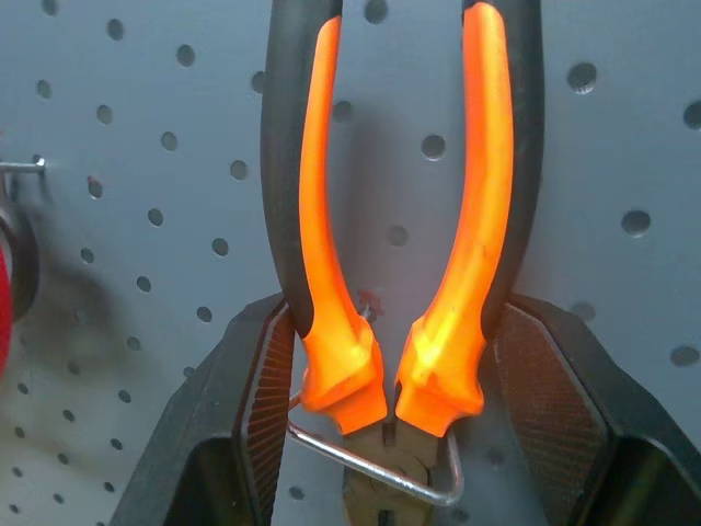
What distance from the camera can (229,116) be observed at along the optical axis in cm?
11.1

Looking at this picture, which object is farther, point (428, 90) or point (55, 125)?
point (55, 125)

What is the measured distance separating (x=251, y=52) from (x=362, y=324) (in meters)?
0.07

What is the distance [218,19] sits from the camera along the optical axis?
105 mm

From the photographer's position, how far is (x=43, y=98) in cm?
12.7

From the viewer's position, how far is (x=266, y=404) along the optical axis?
2.81 inches

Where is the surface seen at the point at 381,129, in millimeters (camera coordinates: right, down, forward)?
(9, -32, 103)

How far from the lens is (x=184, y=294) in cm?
13.1

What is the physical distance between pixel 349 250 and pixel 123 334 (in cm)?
8.6

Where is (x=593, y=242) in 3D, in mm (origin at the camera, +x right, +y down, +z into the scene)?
(56, -5, 97)

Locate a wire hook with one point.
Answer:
(372, 468)

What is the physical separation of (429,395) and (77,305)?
0.403 ft

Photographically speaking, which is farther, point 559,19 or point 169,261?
point 169,261

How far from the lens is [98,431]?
0.16 m

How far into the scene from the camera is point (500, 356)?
0.10 meters

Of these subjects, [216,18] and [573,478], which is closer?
[573,478]

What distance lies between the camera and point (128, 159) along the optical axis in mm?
124

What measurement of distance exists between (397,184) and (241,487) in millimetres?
73
